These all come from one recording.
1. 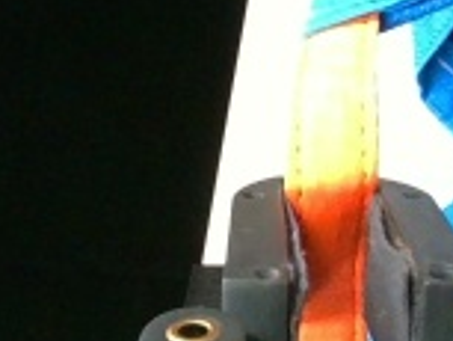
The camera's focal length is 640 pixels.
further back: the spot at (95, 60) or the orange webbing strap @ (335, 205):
the spot at (95, 60)
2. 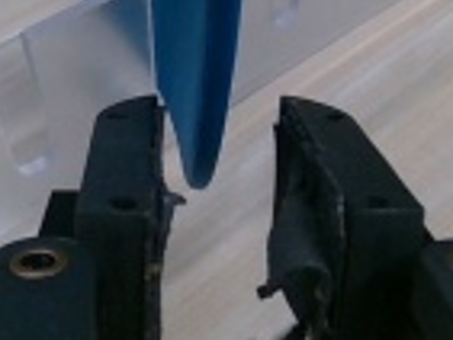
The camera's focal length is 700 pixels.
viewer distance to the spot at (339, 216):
8.2 cm
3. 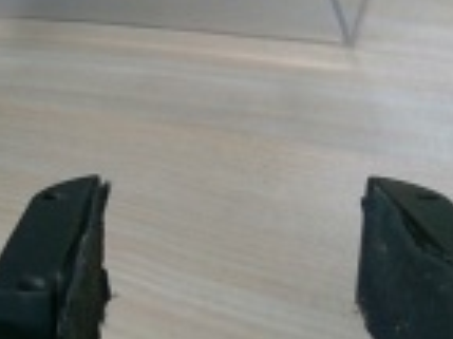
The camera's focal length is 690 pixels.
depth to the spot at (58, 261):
7.8 cm
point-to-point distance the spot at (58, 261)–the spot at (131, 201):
13.2 cm
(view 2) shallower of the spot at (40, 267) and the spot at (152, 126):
the spot at (40, 267)
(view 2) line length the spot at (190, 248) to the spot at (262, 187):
2.7 cm
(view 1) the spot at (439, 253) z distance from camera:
8.0 cm
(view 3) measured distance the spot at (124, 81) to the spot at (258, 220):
7.1 cm
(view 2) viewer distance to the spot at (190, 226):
18.4 cm
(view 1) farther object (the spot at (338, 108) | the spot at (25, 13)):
the spot at (25, 13)
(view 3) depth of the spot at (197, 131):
21.2 cm
